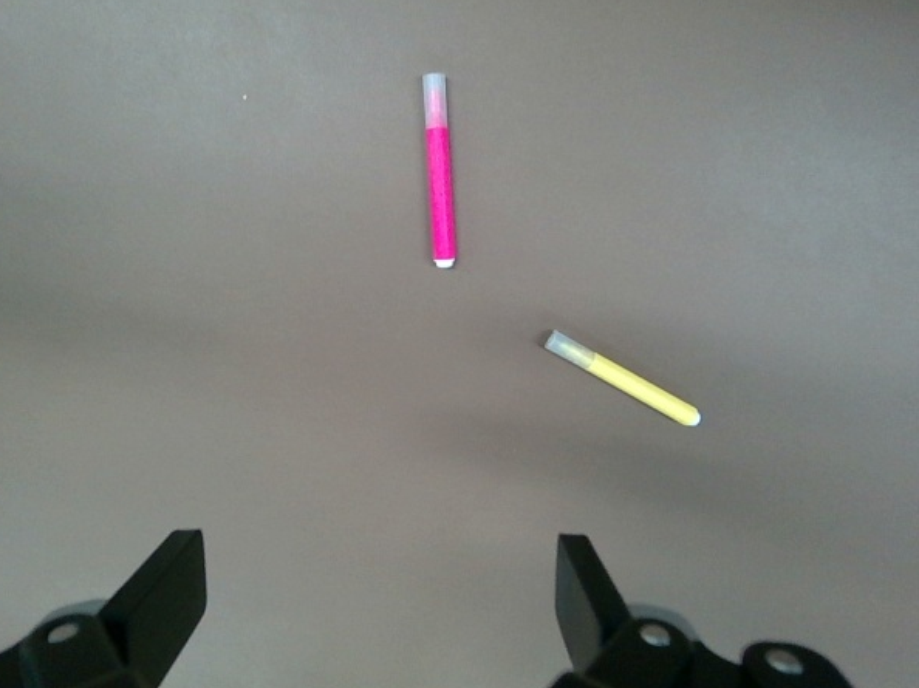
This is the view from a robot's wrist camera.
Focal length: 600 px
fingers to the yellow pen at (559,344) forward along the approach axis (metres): 0.290
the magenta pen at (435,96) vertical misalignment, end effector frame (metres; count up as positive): 0.190
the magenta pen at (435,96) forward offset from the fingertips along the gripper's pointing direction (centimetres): 27.0
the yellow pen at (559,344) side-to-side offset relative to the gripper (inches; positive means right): 4.4
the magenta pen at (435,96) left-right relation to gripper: right
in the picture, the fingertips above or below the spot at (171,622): above
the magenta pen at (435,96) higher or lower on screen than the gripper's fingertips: higher
